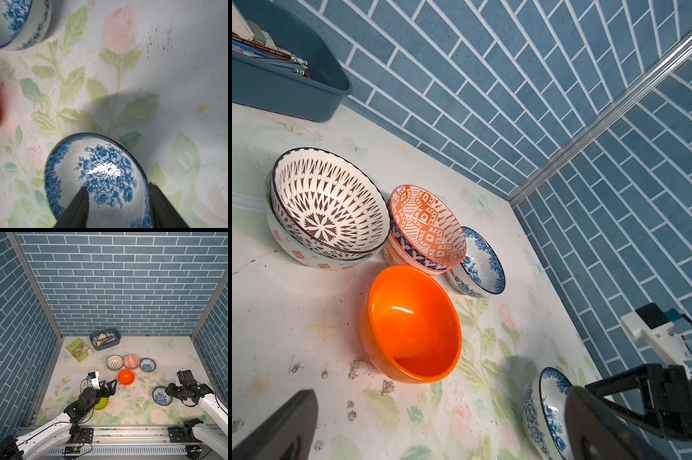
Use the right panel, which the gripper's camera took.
1. Hey, is the grey-green geometric bowl @ [303, 254] within 10 centimeters of your fingertips right now?
no
